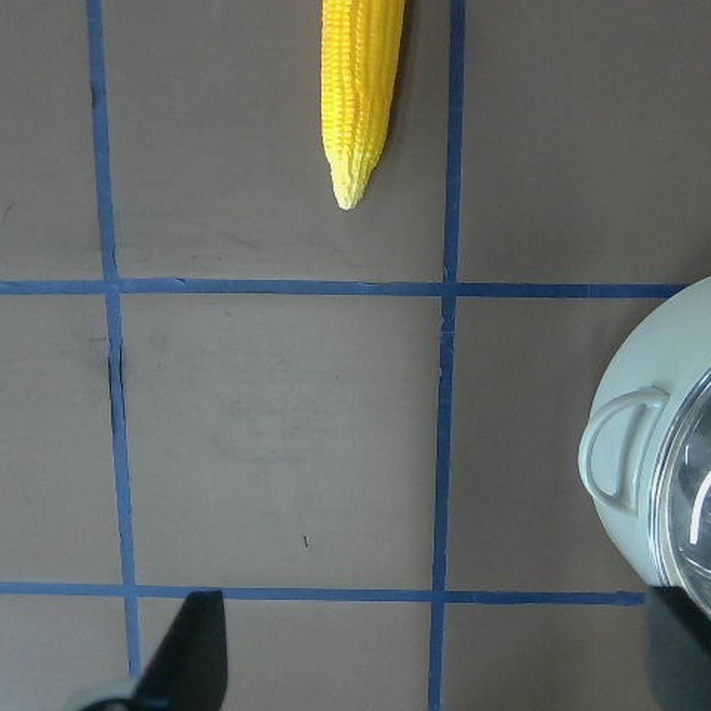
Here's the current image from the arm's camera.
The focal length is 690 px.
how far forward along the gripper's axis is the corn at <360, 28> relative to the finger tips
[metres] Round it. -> 0.27 metres
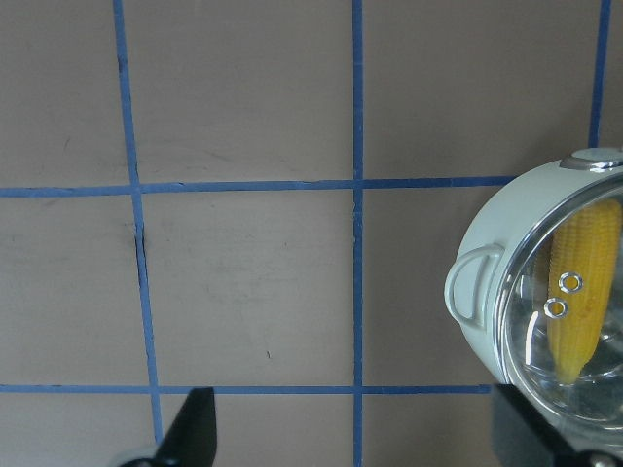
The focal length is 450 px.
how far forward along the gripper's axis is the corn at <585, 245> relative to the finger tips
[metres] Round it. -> 0.23 metres
